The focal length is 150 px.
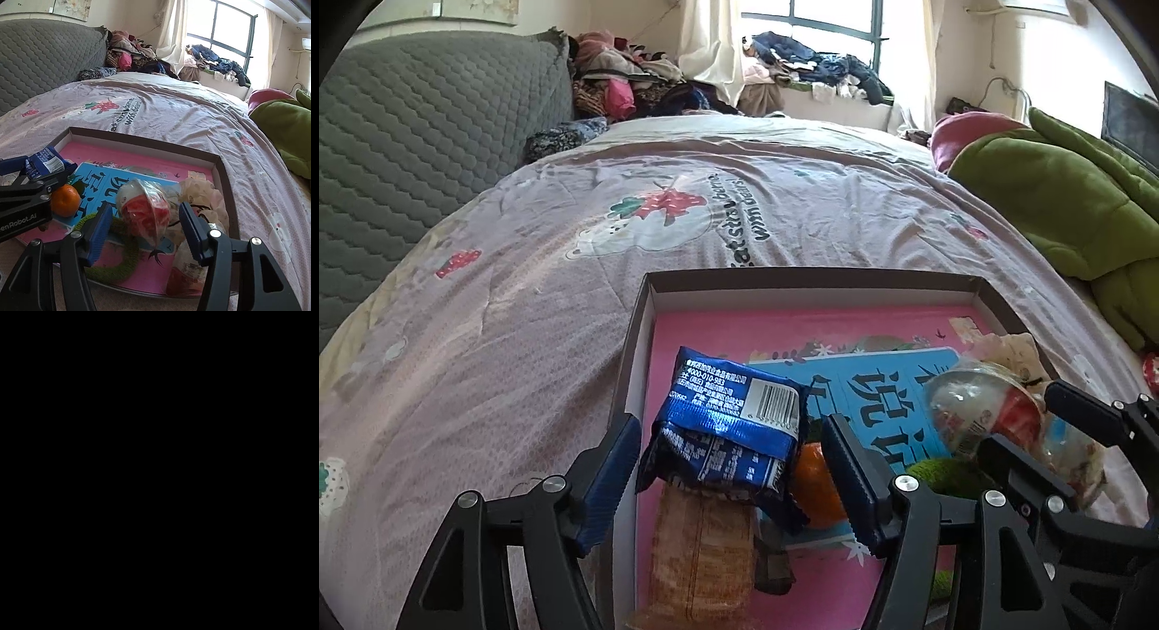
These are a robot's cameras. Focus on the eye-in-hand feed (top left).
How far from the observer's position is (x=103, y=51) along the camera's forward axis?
1.235m

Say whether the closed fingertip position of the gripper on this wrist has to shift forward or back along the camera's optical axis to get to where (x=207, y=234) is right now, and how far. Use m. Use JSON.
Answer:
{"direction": "back", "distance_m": 0.052}

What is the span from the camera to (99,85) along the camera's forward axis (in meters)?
0.668

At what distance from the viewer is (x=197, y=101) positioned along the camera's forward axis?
61.0 centimetres

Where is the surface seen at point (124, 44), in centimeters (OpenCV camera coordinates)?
(-34.2, -133.0, 136.0)

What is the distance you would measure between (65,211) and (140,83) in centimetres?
73.0

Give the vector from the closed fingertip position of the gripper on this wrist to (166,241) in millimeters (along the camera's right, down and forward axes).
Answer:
(20, 50, 20)

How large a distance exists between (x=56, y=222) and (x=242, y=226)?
25.7cm

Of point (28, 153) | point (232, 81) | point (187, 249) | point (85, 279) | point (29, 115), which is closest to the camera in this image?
point (85, 279)

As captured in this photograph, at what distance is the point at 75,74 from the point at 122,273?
1.248 metres

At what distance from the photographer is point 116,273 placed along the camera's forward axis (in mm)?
97

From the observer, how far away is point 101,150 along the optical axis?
25.8 centimetres

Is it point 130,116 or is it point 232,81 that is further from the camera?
point 232,81

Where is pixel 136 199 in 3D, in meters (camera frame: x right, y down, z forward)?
(-0.016, 0.038, 0.121)

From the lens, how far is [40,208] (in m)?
0.076

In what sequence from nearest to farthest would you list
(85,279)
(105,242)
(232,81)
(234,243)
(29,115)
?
1. (85,279)
2. (234,243)
3. (105,242)
4. (29,115)
5. (232,81)

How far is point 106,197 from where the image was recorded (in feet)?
0.600

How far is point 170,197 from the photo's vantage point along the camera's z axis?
0.151 m

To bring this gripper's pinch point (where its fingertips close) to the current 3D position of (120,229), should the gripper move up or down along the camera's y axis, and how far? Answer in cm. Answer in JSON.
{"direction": "down", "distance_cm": 3.1}

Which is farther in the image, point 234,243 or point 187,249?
point 187,249

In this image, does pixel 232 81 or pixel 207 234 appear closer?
pixel 207 234

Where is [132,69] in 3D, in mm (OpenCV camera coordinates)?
(-245, -997, 1471)

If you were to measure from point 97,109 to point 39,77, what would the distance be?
2.094 ft

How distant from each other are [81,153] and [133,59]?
169.2 cm

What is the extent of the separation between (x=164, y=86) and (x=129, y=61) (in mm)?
852

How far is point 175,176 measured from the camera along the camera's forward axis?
0.235 m

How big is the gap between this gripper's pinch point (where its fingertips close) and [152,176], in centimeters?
10.3
